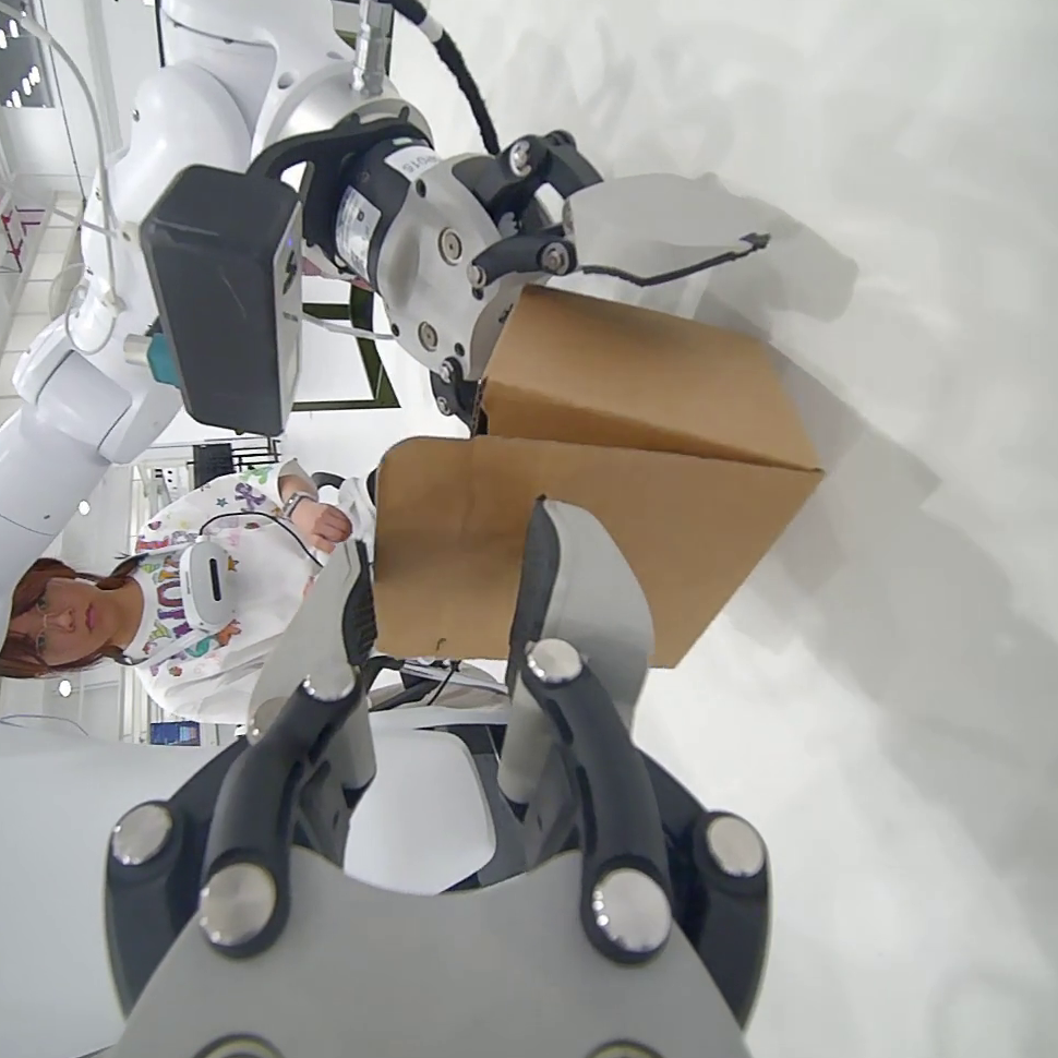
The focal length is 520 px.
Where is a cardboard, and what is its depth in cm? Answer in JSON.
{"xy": [653, 422], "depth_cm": 12.8}
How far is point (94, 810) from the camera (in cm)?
36.1
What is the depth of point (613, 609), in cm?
9.5
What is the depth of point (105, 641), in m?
0.821
